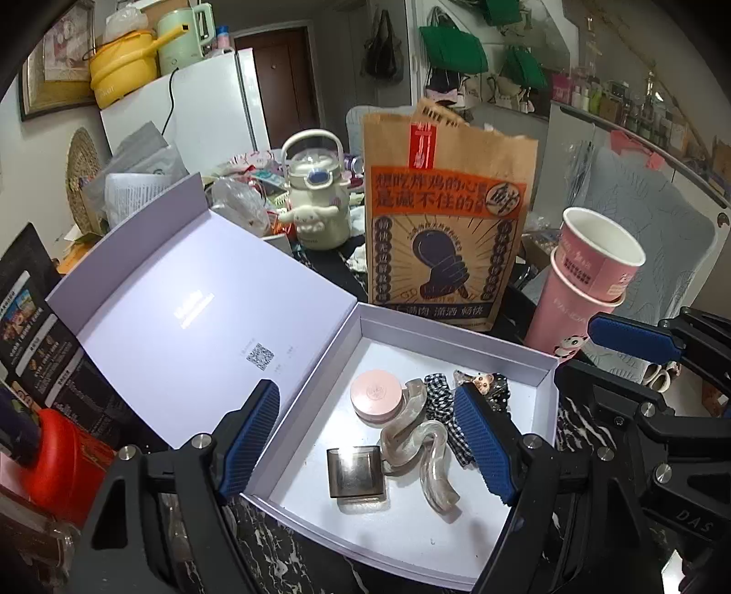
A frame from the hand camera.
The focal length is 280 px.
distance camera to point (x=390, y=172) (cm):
19.9
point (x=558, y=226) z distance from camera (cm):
129.5
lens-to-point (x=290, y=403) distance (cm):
21.7
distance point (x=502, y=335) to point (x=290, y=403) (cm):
25.8
